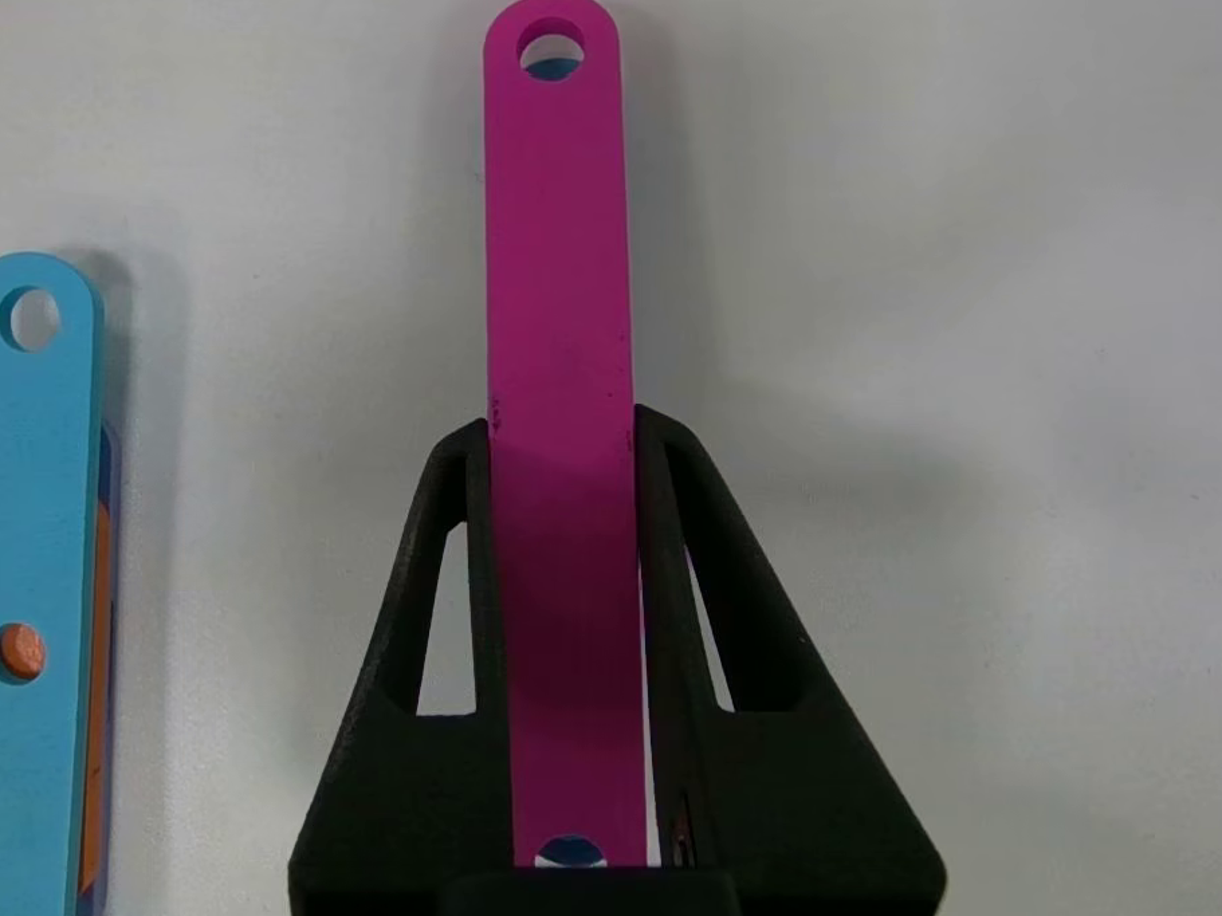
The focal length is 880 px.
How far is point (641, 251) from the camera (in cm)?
13.4
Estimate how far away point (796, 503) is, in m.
0.133
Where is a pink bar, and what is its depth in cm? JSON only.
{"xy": [557, 258], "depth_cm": 12.0}
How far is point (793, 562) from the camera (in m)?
0.133
